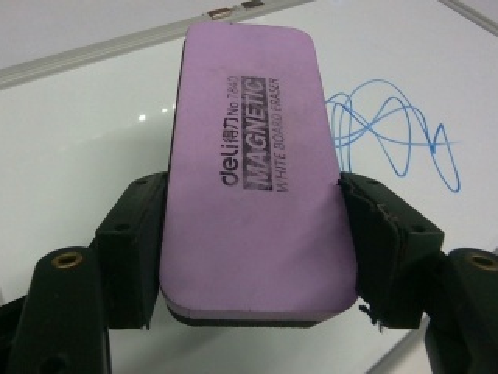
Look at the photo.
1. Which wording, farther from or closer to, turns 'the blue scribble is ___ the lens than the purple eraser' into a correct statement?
farther from
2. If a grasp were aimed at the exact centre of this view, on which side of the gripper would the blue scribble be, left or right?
right
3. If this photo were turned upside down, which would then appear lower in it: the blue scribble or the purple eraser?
the blue scribble
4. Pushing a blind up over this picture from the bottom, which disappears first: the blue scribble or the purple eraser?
the purple eraser
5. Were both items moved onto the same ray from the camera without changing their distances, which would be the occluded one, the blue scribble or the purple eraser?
the blue scribble
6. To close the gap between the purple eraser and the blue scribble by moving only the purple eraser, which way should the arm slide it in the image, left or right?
right
